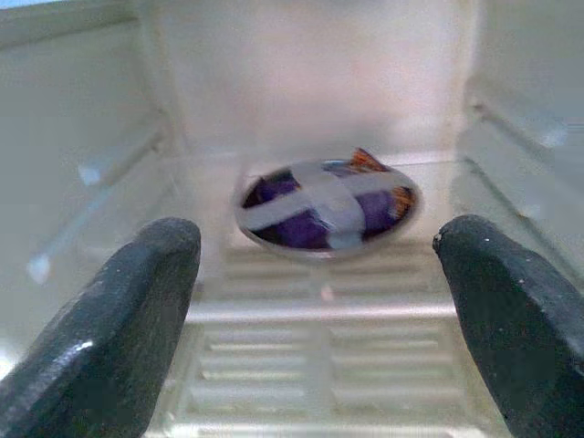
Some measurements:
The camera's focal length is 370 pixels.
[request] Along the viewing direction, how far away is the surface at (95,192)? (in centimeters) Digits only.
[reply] 29
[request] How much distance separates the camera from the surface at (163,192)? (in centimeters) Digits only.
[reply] 39
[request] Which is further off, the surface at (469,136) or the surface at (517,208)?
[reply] surface at (469,136)
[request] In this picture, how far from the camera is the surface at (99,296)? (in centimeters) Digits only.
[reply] 6
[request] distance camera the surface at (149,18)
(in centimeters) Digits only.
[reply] 38
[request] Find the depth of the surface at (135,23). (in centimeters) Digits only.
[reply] 38
